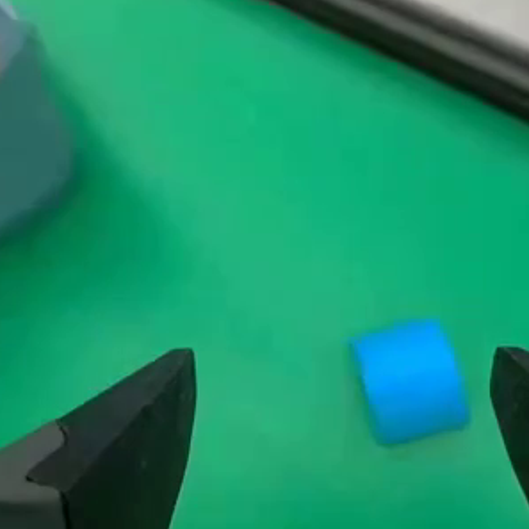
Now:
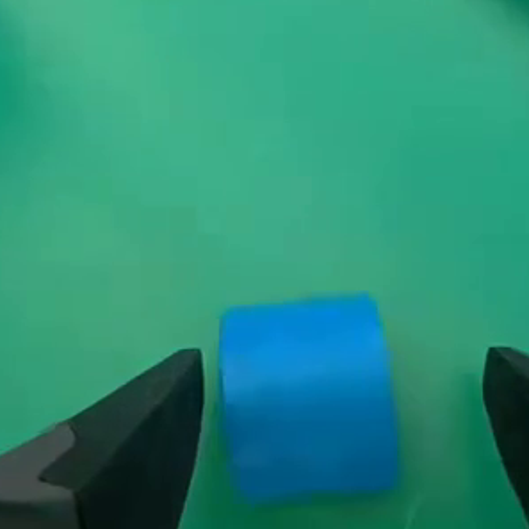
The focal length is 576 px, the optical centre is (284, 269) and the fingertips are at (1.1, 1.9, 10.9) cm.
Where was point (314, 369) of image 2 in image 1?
[411, 365]
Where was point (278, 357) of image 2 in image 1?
[390, 361]
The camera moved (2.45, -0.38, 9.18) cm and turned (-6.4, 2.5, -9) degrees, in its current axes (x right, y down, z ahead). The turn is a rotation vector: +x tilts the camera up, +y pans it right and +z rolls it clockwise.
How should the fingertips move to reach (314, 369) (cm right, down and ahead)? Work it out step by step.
Match in image 1: (411, 365)
Lens distortion: small
Without the rotation = (411, 365) rotated by (6.4, -2.5, 9) degrees = (372, 316)
Disparity in x = 372 − 314 = 58 px
Pixels from centre = 372 − 284 = 88 px
Depth = (focal length × move right − pixels from centre × move ahead) / disparity = (576 × 2.45 − 88 × 9.18) / 58 = (1411.2 − 807.84) / 58 = 603.36 / 58 = 10.4 cm
Right of the camera = (x − centre x) × depth / focal length = (314 − 284) × 10.4 / 576 = 0.5 cm
Down from the camera = (y − centre y) × depth / focal length = (369 − 269) × 10.4 / 576 = 1.8 cm
From the fingertips = (right, down, depth) − fingertips = (0.5, 1.8, 10.4) − (1.1, 1.9, 10.9) = (-0.6, -0.1, -0.5) cm
Between the fingers? yes
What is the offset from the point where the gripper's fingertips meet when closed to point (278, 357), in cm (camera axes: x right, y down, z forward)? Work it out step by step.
Match in image 1: (390, 361)
Lens distortion: small
Without the rotation = (390, 361) rotated by (6.4, -2.5, 9) degrees = (353, 309)
Disparity in x = 353 − 278 = 75 px
Pixels from centre = 353 − 284 = 69 px
Depth = (focal length × move right − pixels from centre × move ahead) / disparity = (576 × 2.45 − 69 × 9.18) / 75 = (1411.2 − 633.42) / 75 = 777.78 / 75 = 10.4 cm
Right of the camera = (x − centre x) × depth / focal length = (278 − 284) × 10.4 / 576 = -0.1 cm
Down from the camera = (y − centre y) × depth / focal length = (357 − 269) × 10.4 / 576 = 1.6 cm
From the fingertips = (right, down, depth) − fingertips = (-0.1, 1.6, 10.4) − (1.1, 1.9, 10.9) = (-1.2, -0.3, -0.5) cm
Between the fingers? yes
